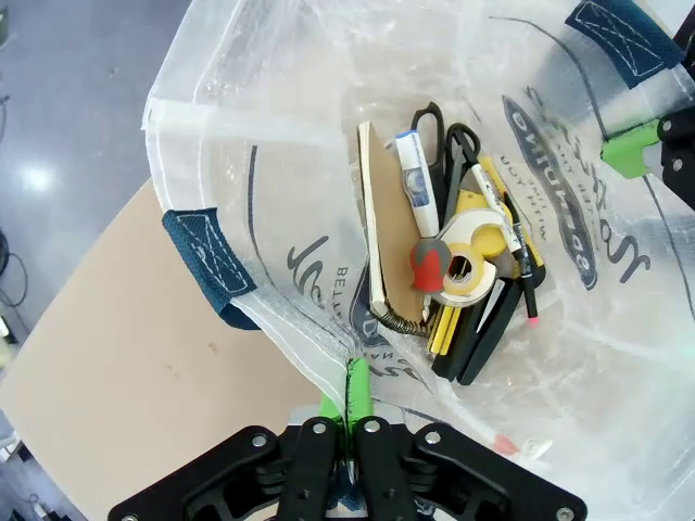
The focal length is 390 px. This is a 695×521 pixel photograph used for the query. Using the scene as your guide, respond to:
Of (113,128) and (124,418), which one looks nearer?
(124,418)

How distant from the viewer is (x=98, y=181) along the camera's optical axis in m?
1.29

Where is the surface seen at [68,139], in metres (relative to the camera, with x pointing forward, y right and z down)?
(1.297, -1.160, -0.528)

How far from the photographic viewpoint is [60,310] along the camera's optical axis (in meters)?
0.40

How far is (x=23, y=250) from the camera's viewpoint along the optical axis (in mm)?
1297

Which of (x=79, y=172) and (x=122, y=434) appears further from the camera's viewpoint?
(x=79, y=172)

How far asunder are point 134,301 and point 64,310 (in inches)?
4.43

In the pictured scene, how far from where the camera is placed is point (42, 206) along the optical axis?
1297 mm

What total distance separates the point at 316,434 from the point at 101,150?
1.60 meters

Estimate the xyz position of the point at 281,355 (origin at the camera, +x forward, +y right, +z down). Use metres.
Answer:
(0.397, -0.067, 0.093)

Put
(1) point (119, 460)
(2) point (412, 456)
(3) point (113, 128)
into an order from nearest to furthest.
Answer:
(2) point (412, 456), (1) point (119, 460), (3) point (113, 128)

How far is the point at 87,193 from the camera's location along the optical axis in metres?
1.29

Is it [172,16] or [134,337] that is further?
[172,16]

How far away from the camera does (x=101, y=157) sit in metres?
1.29

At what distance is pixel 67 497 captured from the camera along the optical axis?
15.64 inches

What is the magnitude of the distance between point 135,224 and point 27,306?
146.1cm

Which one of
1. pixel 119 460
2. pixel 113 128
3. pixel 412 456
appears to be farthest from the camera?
pixel 113 128

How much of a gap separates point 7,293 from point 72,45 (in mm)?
1185

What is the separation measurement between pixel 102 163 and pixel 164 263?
1.22m

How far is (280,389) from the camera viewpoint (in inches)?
15.59

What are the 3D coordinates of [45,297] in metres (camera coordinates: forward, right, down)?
(1.293, -1.251, 0.133)

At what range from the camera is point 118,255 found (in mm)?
401

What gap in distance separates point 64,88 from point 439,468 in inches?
77.04
